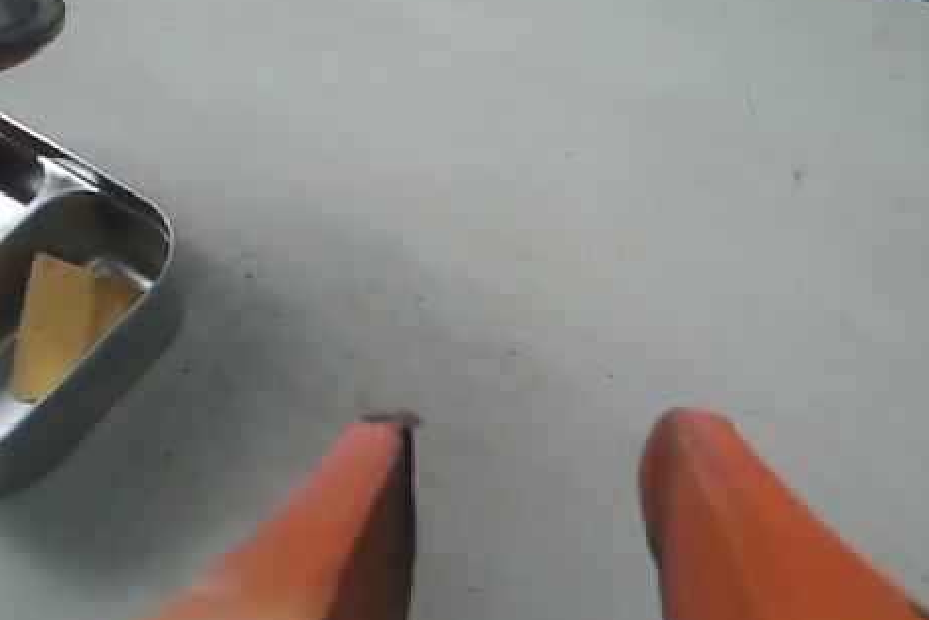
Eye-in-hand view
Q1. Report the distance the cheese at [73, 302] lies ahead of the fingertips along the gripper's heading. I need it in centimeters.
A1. 32.0

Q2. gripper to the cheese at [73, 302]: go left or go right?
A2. left

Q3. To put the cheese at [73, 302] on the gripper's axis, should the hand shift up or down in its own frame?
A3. down

